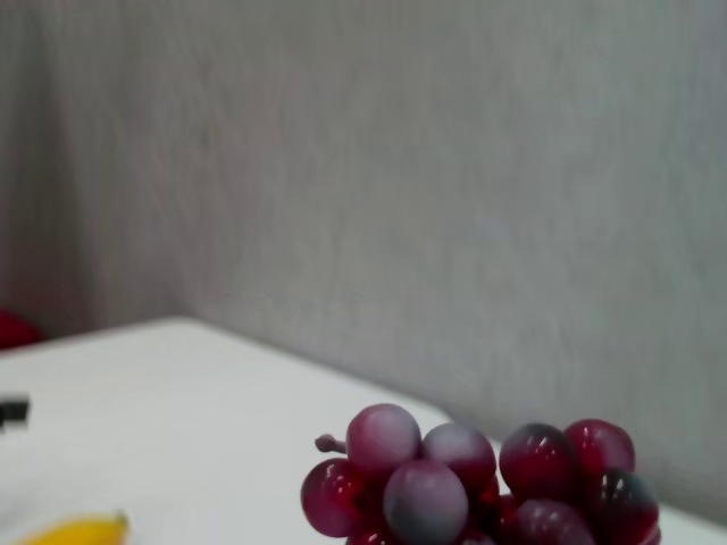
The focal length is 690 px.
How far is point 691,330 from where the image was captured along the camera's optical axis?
526mm

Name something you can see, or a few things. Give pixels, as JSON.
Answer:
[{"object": "grape", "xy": [477, 489]}]

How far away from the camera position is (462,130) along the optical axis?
2.006ft

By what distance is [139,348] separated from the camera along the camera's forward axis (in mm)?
803

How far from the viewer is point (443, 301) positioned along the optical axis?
2.178 feet

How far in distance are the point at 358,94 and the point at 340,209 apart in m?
0.12

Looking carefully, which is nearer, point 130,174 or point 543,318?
point 543,318

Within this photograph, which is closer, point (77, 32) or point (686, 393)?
point (686, 393)

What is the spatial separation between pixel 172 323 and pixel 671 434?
623 mm

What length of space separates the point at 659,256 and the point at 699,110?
109 mm

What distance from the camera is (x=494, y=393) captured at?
0.65 meters

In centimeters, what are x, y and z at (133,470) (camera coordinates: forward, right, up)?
(53.0, -18.1, -15.0)

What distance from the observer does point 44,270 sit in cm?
115.7

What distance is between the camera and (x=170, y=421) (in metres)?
0.62

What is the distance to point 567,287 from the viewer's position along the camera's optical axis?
580 millimetres

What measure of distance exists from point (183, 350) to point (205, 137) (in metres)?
0.26

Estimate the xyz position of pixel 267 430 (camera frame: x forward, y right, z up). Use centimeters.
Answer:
(61.5, -9.3, -14.0)

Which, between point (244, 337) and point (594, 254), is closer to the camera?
point (594, 254)
